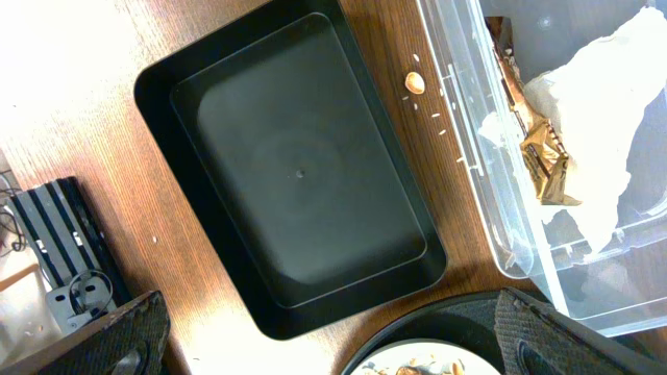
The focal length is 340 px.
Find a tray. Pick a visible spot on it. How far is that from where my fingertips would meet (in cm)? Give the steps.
Where the fingertips would meet: at (330, 308), depth ≈ 9.5 cm
Tray: at (261, 105), depth ≈ 31.4 cm
Forward = object depth − fingertip depth = 31.4 − 9.5 = 21.9 cm
Right of the fingertips ≈ -6.7 cm
Down from the fingertips ≈ -11.0 cm
Distance = √(forward² + right² + down²) = √(21.9² + (-6.7)² + (-11.0)²) = 25.4 cm
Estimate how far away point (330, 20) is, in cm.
29.5
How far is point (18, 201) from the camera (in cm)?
32.4
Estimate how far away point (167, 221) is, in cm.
34.5
